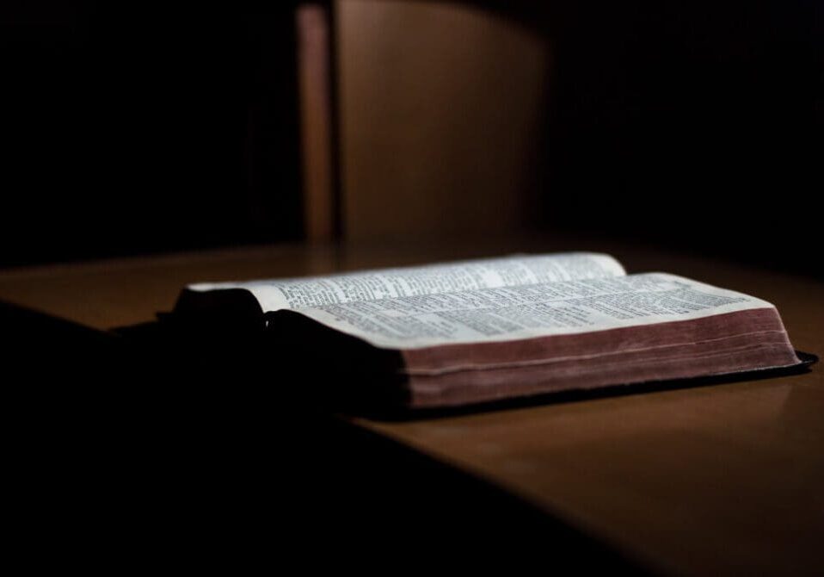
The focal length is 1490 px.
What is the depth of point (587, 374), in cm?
72.0
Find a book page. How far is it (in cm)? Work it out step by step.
Location: (529, 311)
Edges: (298, 311), (770, 304)
Size in pixels = √((770 − 298)² + (311 − 304)²) = 472 px
Real size ≈ 24.1 cm
Depth = focal length × real size / size in pixels = 1490 × 24.1 / 472 = 76.1 cm
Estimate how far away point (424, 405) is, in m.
0.685
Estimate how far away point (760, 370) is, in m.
0.770
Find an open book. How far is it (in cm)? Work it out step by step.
Location: (507, 325)
Edges: (175, 308), (786, 334)
Size in pixels = √((786 − 175)² + (334 − 308)²) = 612 px
Real size ≈ 30.8 cm
Depth = focal length × real size / size in pixels = 1490 × 30.8 / 612 = 75.0 cm
